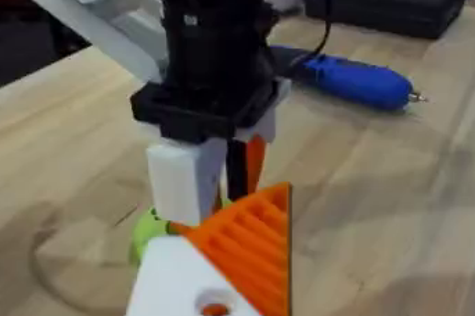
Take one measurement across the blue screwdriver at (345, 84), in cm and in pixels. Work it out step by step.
Physical size ≈ 4.4 cm
Edges: (342, 98), (351, 62)
Size in the image = √((351 - 342)² + (98 - 62)²) = 37 px
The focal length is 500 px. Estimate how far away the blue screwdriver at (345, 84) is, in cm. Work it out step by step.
Depth = focal length · physical size / size in the image = 500 · 4.4 / 37 = 59.5 cm
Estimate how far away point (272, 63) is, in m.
0.32
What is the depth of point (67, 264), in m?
0.40
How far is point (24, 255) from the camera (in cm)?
40.8
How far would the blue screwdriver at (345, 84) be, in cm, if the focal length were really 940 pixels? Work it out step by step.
Depth = focal length · physical size / size in the image = 940 · 4.4 / 37 = 111.8 cm
